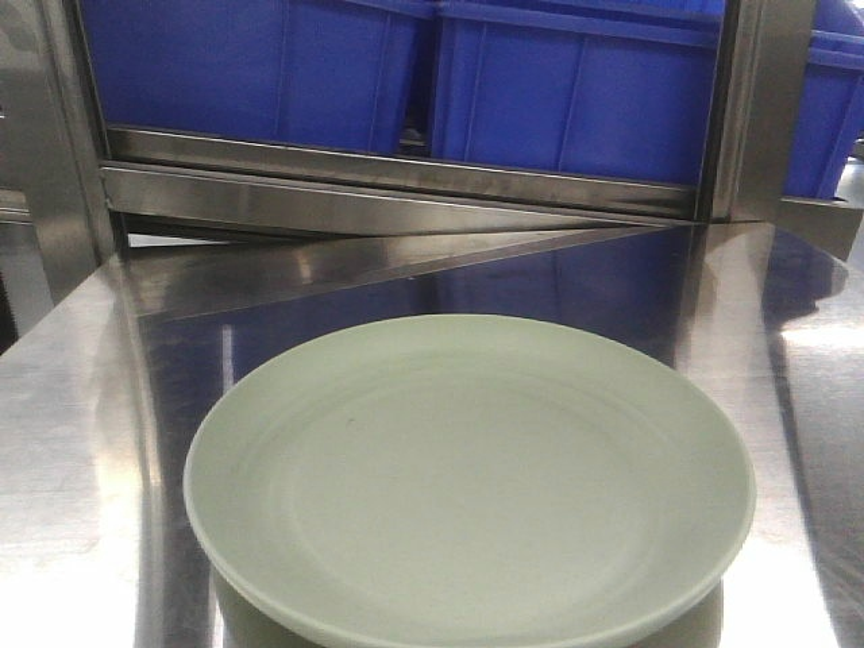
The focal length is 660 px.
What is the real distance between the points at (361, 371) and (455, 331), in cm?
5.9
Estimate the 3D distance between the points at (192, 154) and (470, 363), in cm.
39.9
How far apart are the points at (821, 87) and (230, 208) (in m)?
0.618
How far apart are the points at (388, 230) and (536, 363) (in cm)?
30.3
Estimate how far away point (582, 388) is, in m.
0.348
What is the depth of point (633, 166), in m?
0.706
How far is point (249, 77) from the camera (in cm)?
68.3
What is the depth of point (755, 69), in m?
0.597
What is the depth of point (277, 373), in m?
0.337
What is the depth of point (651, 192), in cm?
69.3
